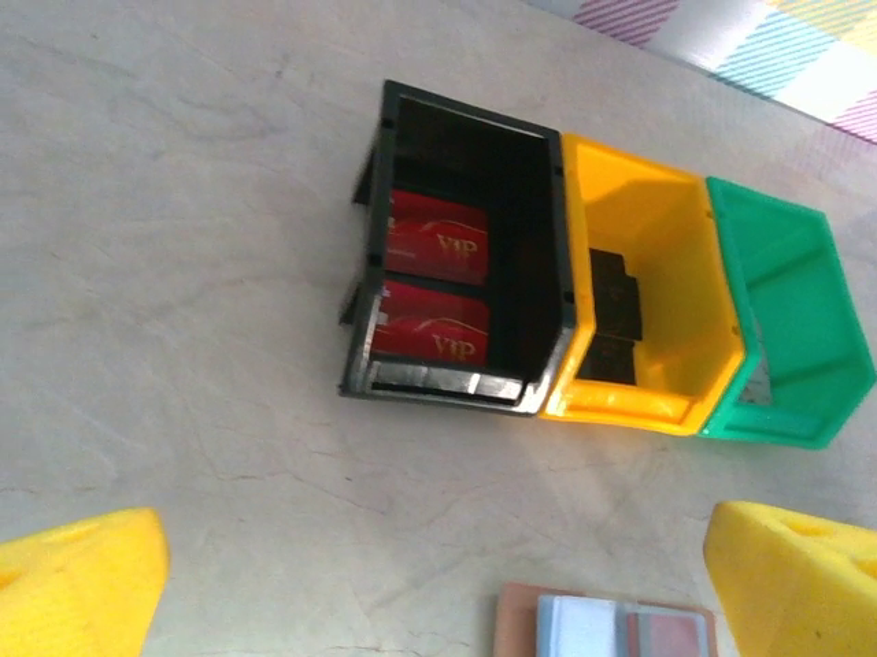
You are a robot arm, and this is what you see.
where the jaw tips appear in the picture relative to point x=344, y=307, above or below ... below
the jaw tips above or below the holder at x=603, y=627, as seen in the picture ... above
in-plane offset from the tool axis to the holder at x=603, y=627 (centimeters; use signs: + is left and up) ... (-9.8, -21.4)
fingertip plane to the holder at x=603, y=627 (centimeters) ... 13.1
